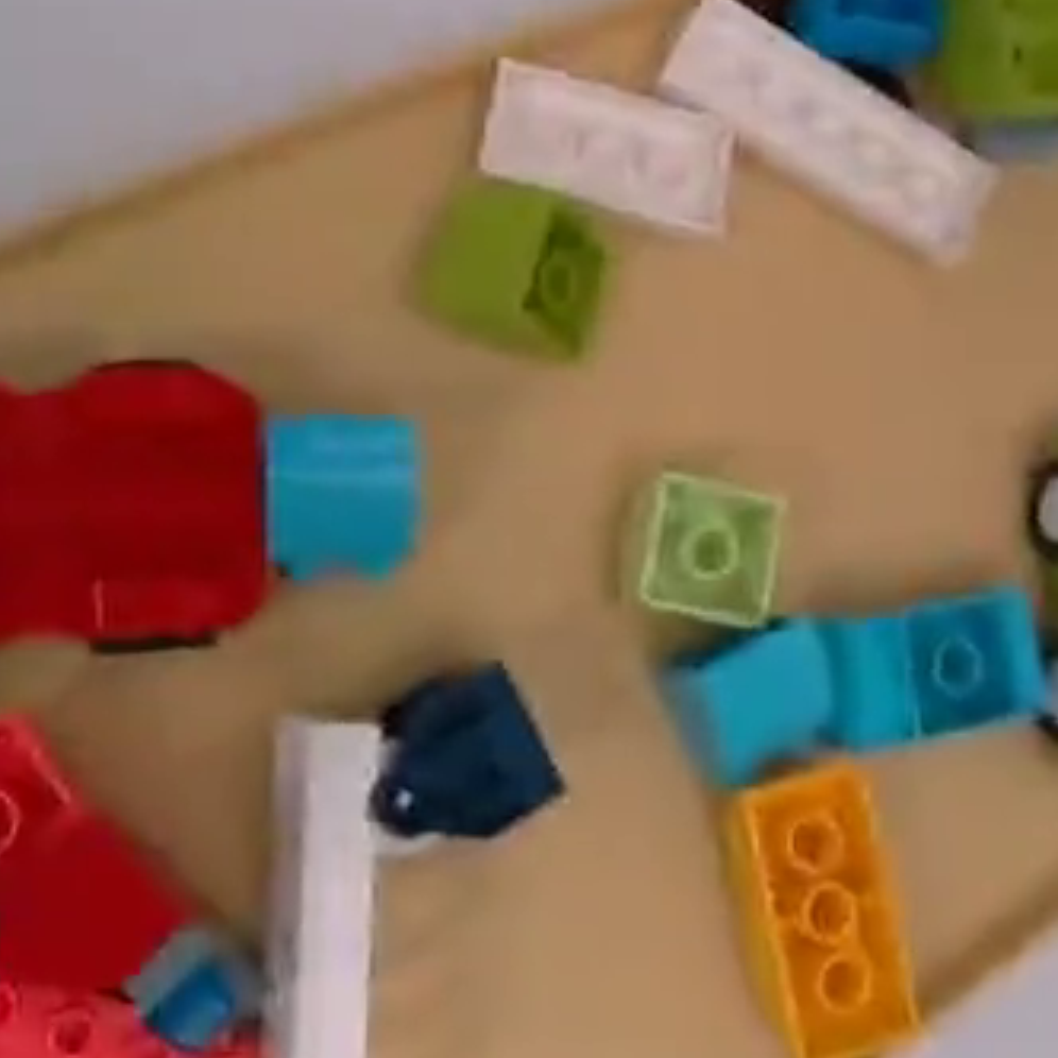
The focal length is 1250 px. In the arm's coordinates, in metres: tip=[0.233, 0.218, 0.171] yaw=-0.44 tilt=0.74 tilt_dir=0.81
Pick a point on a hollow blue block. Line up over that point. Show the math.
Hollow blue block: pixel (339, 470)
Spot straight below the gripper: (354, 786)
Offset right in the picture ≈ -0.004 m
Offset up in the picture ≈ 0.065 m
Picture right, in the arm's axes = (cos(yaw), sin(yaw)) = (cos(-0.44), sin(-0.44)) = (0.905, -0.426)
Picture up, in the arm's axes = (-sin(yaw), cos(yaw)) = (0.426, 0.905)
Move = offset right · picture right + offset up · picture up = -0.004 · (0.905, -0.426) + 0.065 · (0.426, 0.905) = (0.024, 0.061) m
New position = tip + move = (0.233, 0.218) + (0.024, 0.061) = (0.257, 0.279) m
Length of the move = √(0.024² + 0.061²) = 0.066 m
Lined up before the move (within 0.02 m)? 0.066 ≥ 0.02, so no
